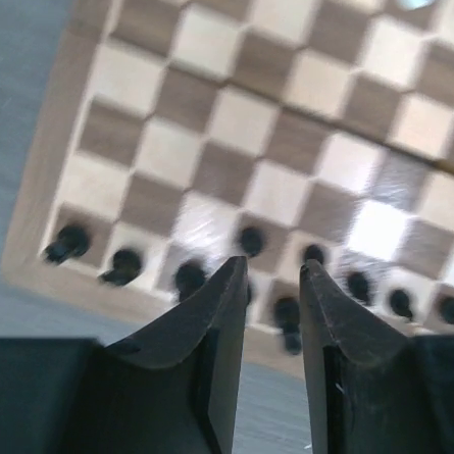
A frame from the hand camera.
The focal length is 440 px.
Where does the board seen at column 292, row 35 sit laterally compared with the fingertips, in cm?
I'd say 1.0 cm right.

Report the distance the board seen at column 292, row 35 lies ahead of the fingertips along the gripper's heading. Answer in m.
About 0.133 m along the axis.

